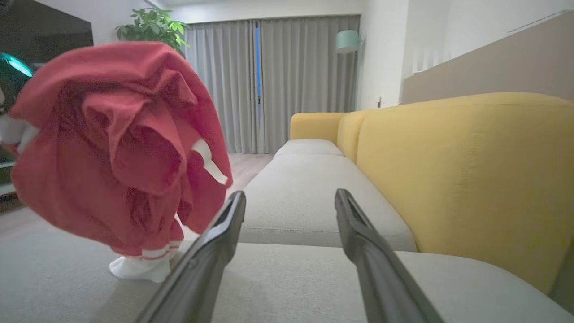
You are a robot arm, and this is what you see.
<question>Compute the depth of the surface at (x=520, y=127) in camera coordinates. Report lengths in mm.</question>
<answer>I'd estimate 410 millimeters.</answer>
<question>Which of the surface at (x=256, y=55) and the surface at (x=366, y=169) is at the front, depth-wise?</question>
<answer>The nearer one is the surface at (x=366, y=169).</answer>
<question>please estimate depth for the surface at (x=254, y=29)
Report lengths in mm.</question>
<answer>Roughly 3291 millimeters from the viewpoint.</answer>
